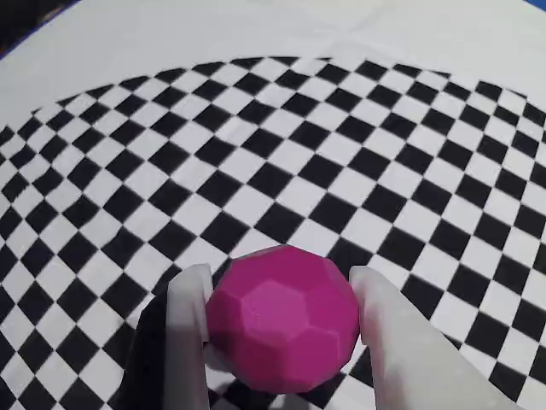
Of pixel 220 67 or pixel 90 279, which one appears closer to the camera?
pixel 90 279

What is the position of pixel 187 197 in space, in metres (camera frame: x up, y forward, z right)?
(0.002, 0.253, -0.066)

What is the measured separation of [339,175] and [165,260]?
0.106 metres

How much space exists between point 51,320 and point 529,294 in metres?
0.253

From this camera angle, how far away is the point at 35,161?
10.60 inches

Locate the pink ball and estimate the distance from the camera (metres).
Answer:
[283,328], 0.096 metres

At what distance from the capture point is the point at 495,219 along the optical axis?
24.7 cm

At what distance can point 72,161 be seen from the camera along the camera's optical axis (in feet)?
0.884

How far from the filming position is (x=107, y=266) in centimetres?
22.6

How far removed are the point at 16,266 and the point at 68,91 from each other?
0.505 feet

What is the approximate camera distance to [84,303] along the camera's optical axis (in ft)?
0.695

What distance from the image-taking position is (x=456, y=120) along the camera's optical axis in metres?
0.294

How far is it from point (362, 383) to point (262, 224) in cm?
9.8

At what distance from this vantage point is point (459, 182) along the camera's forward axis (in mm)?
262

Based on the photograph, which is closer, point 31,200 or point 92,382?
point 92,382

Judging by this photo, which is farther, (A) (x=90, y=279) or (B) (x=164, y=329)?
(A) (x=90, y=279)

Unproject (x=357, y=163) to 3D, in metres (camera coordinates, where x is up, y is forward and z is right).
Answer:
(0.022, 0.268, 0.029)

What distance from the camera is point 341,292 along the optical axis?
105mm
